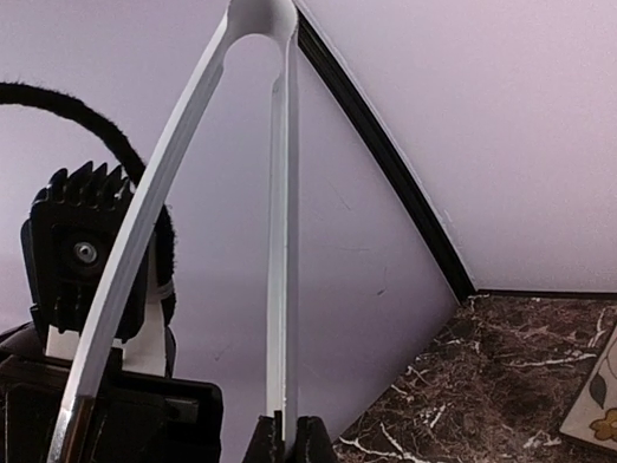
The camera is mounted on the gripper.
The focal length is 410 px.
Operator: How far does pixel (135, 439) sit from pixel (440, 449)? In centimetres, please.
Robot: Somewhere around 44.5 centimeters.
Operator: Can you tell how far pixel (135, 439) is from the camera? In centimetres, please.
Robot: Pixel (135, 439) sits about 10.8 centimeters away.
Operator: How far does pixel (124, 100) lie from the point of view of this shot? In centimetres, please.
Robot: 53.3 centimeters, roughly.
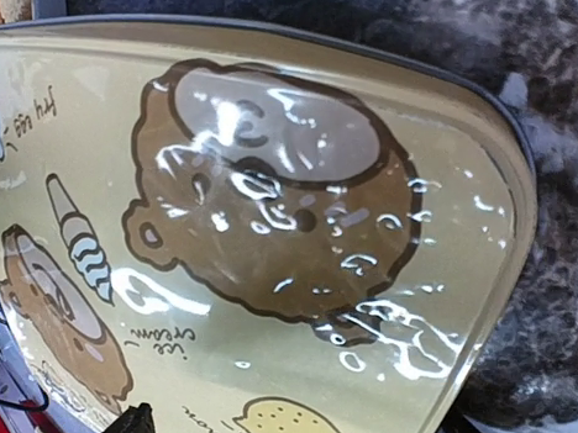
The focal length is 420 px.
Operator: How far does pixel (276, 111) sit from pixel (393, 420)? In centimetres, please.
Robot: Somewhere around 6.8 centimeters.
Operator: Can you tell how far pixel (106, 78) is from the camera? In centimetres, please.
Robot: Pixel (106, 78) sits about 7.9 centimeters away.
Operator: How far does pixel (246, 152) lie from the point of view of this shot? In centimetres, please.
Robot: 7.2 centimeters, roughly.
